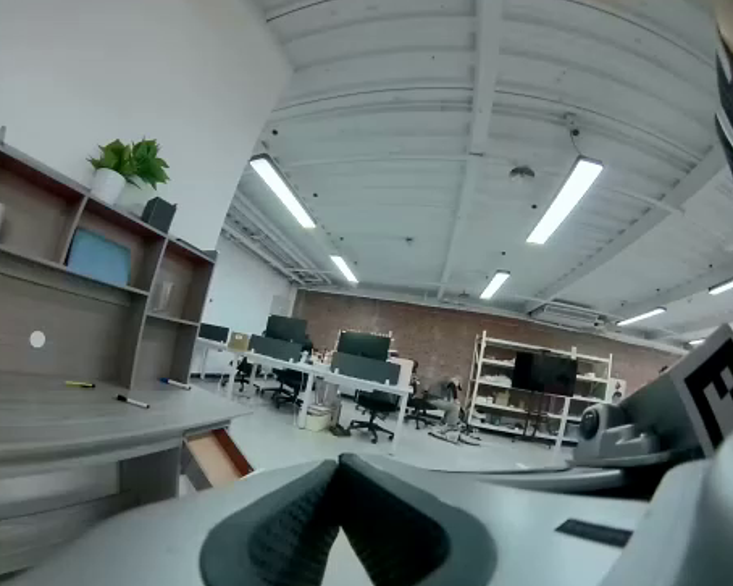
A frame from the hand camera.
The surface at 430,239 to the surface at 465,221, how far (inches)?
33.9 inches.
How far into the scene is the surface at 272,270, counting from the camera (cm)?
530.9 centimetres.
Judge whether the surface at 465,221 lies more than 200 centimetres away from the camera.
Yes.
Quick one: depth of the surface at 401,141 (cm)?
209.5 centimetres.
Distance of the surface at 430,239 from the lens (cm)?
365.8 centimetres.
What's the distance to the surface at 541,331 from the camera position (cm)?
489.6 centimetres.
